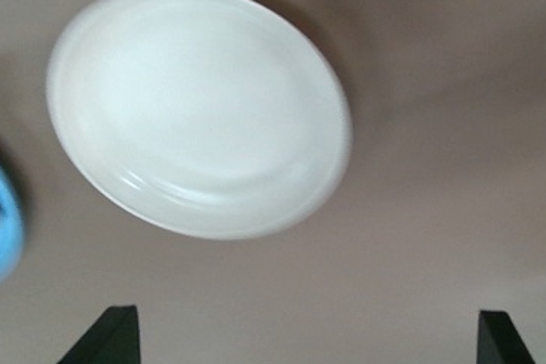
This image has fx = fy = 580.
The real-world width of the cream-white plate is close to 20.7 cm.
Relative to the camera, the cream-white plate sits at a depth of 40.6 cm.
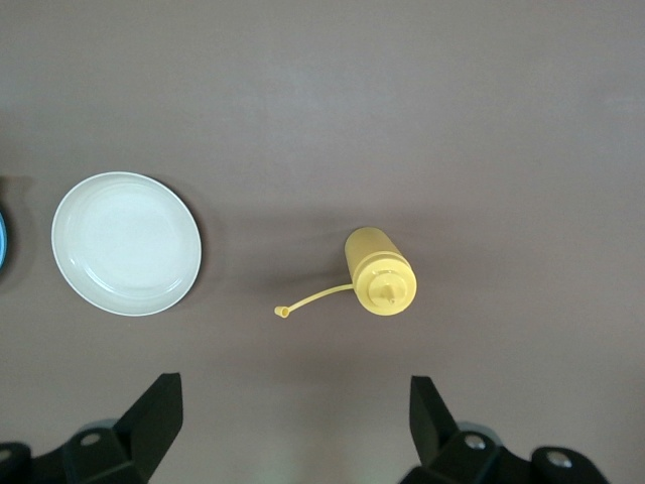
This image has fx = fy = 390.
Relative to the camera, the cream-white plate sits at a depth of 53.9 cm.
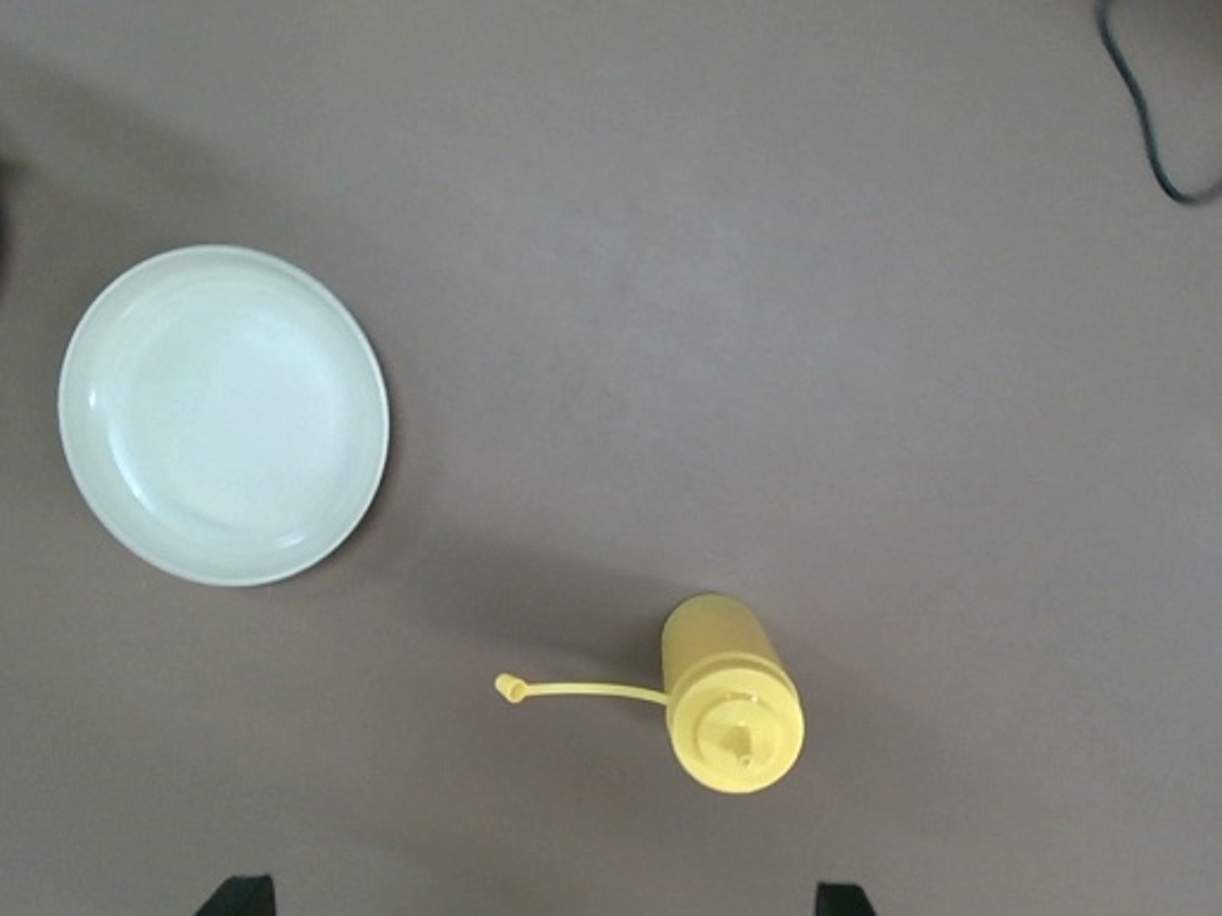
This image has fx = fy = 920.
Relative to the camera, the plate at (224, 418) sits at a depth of 56.3 cm.
